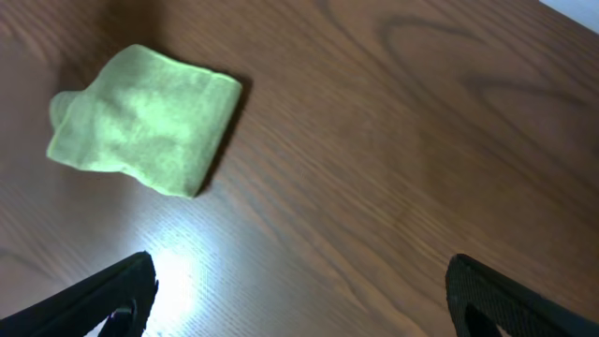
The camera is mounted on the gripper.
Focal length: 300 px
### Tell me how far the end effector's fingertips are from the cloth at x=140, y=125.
around 269 mm

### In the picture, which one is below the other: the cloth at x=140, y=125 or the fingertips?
the fingertips

